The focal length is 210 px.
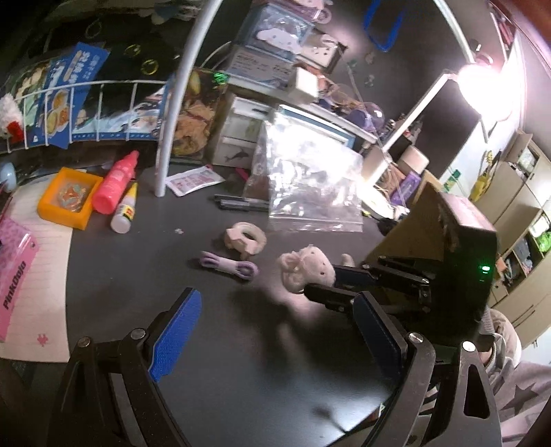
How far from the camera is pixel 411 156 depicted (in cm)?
55.0

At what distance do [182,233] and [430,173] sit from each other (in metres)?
0.347

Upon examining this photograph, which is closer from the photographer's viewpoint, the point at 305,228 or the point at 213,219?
the point at 213,219

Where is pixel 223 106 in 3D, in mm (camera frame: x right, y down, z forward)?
(-78, -195, 275)

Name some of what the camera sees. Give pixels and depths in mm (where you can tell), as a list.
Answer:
- tape roll [246, 237]
- dark desk [241, 361]: 156 mm

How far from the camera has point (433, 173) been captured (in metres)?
0.556

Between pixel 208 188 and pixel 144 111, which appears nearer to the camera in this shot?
pixel 144 111

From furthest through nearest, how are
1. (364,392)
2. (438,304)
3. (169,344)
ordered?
(364,392)
(438,304)
(169,344)

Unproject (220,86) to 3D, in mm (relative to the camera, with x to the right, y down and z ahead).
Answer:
(-77, -210, 241)

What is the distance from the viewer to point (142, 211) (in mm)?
215

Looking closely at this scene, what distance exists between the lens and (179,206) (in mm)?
245

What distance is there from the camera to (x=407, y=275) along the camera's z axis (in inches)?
6.97

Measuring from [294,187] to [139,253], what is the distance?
0.219 m

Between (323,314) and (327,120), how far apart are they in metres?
0.323

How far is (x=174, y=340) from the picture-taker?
0.260 ft

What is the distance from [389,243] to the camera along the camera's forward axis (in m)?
0.286

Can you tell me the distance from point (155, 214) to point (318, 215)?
0.777 ft

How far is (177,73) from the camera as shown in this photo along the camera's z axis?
5.51 inches
